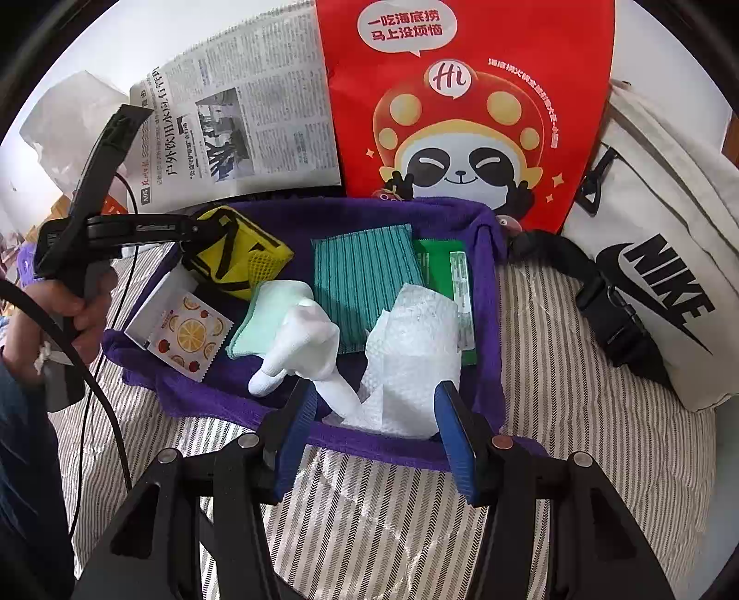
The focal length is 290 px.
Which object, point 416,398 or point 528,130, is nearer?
point 416,398

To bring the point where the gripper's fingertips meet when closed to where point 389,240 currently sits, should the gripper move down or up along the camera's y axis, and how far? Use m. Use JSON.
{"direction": "up", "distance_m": 0.101}

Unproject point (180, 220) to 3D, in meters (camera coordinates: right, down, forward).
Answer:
(-0.136, -0.066, 0.156)

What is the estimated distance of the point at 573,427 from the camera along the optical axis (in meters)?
0.162

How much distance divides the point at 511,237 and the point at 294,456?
0.259m

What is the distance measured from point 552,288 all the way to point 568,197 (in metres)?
0.088

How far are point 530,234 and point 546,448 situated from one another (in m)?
0.192

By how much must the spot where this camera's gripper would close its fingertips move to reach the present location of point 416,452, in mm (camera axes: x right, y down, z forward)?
(21, 38, 10)

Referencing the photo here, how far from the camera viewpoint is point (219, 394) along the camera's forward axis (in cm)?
16.3

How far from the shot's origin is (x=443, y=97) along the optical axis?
169 mm

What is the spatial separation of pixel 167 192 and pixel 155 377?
0.714 feet

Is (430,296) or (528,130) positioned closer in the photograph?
(430,296)

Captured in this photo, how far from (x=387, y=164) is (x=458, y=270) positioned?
11.6cm

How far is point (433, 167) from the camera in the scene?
0.221m

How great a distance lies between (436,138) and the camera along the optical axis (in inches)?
7.82

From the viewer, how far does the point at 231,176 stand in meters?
0.260

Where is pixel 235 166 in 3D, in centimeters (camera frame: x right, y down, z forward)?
(-15.3, -16.1, 25.2)

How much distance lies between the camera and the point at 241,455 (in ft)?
0.220

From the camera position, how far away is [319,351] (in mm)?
158

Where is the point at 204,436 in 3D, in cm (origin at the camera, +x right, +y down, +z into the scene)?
(-13.6, 9.7, 18.0)

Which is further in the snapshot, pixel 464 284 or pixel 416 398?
pixel 464 284

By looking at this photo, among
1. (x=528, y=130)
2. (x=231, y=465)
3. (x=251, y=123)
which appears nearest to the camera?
(x=231, y=465)

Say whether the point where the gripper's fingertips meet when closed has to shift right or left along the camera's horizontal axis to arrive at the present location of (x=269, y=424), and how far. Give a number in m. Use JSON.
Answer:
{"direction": "left", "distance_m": 0.035}

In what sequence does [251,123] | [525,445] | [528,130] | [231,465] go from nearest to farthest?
[231,465] < [525,445] < [528,130] < [251,123]

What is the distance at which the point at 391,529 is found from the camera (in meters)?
0.141

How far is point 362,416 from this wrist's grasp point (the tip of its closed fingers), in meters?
0.039

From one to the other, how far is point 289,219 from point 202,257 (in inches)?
3.93
